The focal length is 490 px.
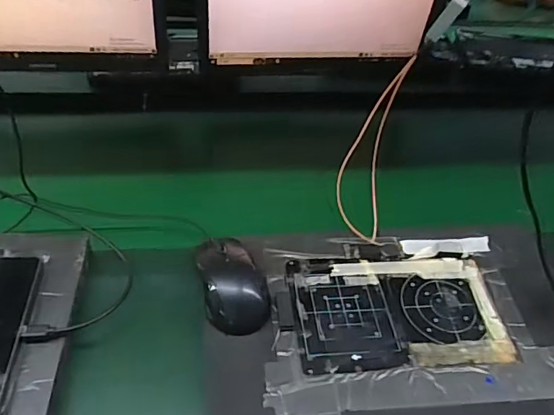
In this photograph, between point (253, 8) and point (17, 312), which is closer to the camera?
point (17, 312)

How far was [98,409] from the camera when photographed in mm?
438

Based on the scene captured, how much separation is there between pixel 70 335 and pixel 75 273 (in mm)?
63

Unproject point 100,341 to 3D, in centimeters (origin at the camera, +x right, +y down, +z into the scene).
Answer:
(-17.3, 13.1, 47.4)

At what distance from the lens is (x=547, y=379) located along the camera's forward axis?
0.462m

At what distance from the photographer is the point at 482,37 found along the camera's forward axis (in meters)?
0.978

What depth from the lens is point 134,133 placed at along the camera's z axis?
81.2 centimetres

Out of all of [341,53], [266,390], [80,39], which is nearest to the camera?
[266,390]

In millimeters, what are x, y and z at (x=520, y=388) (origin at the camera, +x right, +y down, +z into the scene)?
(223, 166, 454)

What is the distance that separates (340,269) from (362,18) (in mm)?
404

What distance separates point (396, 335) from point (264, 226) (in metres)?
0.358

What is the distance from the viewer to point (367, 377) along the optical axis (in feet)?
1.465

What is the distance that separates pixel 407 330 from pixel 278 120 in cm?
41.3

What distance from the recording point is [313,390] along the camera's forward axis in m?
0.433

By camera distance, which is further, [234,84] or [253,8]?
[234,84]

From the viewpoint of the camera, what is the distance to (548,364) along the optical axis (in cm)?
47.4

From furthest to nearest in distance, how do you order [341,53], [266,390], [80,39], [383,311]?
[341,53], [80,39], [383,311], [266,390]

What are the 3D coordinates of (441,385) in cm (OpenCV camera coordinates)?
(14.9, 16.1, 44.6)

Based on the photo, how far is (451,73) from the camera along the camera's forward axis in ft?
2.887

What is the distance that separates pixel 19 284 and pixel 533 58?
94.6 cm

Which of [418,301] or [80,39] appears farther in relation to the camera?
[80,39]

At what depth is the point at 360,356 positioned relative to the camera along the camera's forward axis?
1.507ft

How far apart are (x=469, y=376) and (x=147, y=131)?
0.603m
